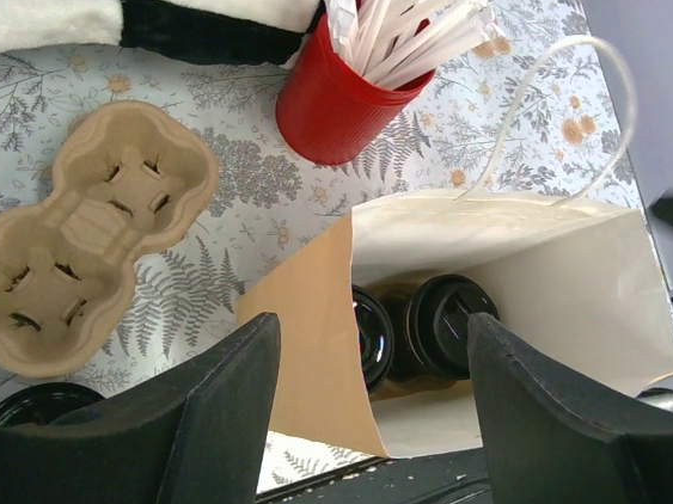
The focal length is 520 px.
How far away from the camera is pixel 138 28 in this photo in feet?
1.357

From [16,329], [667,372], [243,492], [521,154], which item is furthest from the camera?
[521,154]

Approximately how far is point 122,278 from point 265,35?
231 millimetres

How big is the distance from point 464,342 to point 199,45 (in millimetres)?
329

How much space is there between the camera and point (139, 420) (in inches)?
2.83

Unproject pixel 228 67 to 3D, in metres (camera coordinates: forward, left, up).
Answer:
(0.538, 0.109, 0.189)

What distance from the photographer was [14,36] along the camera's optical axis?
37.7 cm

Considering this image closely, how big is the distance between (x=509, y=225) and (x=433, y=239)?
5.2 centimetres

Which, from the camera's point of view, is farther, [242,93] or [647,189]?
[647,189]

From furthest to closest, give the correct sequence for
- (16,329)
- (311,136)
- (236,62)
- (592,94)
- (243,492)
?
(592,94)
(311,136)
(236,62)
(16,329)
(243,492)

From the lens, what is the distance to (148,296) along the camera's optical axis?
1.496ft

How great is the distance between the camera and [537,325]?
0.410 metres

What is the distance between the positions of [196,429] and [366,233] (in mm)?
231

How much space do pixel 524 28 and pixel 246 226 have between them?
526 millimetres

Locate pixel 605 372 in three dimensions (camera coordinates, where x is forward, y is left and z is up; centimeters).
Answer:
(34.3, -18.8, -8.4)

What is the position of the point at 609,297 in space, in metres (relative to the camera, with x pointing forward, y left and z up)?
(0.343, -0.191, -0.032)

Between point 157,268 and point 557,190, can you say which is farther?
point 557,190

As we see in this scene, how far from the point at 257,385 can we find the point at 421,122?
542 millimetres

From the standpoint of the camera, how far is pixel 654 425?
63 millimetres

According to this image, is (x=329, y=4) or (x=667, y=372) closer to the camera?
(x=667, y=372)

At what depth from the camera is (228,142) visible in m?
0.518

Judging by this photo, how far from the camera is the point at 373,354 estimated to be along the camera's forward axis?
379 mm

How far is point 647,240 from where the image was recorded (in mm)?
319
